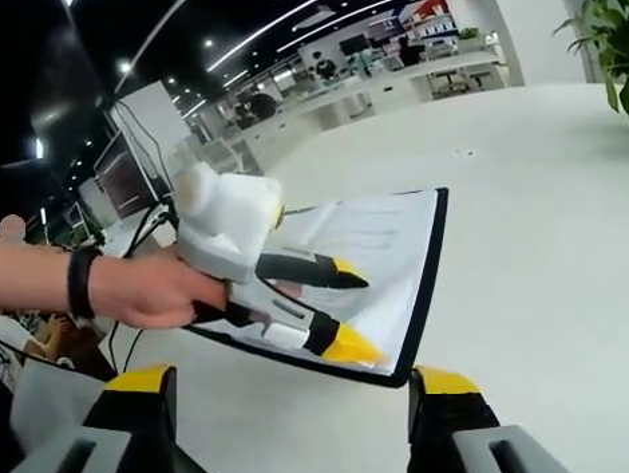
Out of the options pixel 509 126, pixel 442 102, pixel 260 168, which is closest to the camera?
pixel 509 126

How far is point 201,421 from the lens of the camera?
237 mm

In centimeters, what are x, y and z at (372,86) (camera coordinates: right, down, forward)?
(54.5, -133.9, 224.8)

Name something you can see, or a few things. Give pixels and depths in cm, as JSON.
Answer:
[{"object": "folder", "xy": [390, 244], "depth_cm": 34.9}]

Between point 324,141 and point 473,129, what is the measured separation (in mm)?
595

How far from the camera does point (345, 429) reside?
0.609ft

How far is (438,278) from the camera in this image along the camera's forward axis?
278 mm

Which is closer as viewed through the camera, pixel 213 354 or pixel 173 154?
pixel 213 354

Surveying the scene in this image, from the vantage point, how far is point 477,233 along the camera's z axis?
301 mm

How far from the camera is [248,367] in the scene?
28.3 cm

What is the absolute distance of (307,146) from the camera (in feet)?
3.642

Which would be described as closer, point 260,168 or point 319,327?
point 319,327

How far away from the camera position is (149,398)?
0.206 feet

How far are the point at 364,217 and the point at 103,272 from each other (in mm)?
352

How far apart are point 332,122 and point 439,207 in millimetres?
2901

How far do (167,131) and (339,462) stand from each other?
16.045 ft

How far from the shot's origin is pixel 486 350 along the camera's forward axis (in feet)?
0.614

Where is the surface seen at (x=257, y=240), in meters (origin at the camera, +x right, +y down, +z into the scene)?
(-0.038, 0.003, 0.187)
